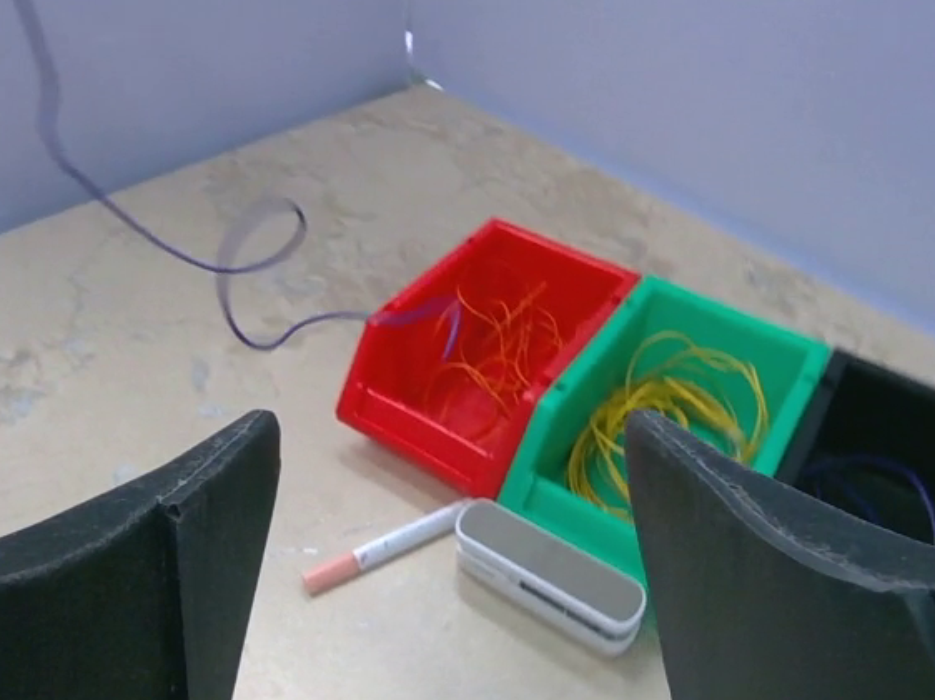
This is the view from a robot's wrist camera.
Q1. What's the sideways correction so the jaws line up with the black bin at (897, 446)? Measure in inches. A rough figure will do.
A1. Just about 10 inches to the right.

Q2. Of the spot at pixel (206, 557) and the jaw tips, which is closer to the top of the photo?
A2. The jaw tips are closer to the top edge than the spot at pixel (206, 557).

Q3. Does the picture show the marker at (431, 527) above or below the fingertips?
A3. In the picture, the marker at (431, 527) is below the fingertips.

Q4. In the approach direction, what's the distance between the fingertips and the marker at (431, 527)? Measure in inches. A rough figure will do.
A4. It's 4 inches.

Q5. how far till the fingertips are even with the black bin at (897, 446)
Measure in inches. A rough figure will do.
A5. The black bin at (897, 446) is 5 inches ahead.

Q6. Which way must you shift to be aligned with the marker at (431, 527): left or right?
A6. My answer: left.

